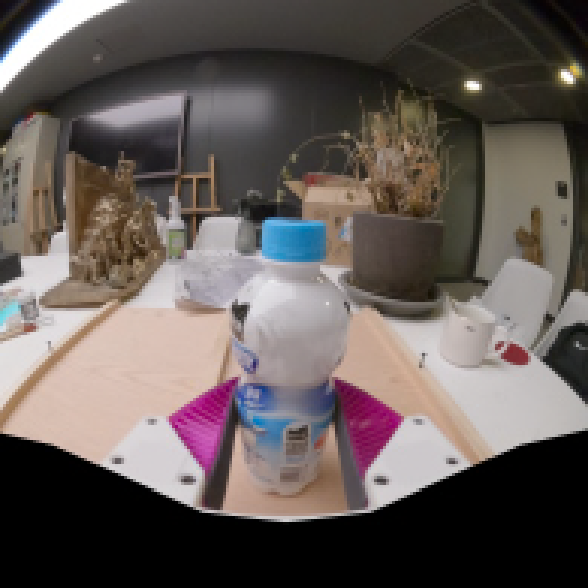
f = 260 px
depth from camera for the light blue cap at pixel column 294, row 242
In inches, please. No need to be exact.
about 4 inches
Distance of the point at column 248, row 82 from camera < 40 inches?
no
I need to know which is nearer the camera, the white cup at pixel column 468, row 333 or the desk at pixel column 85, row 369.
the desk
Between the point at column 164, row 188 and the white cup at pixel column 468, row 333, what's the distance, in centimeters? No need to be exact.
about 271 centimeters
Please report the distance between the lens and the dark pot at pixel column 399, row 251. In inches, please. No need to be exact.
about 20 inches
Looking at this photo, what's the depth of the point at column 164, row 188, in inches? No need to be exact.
about 89 inches
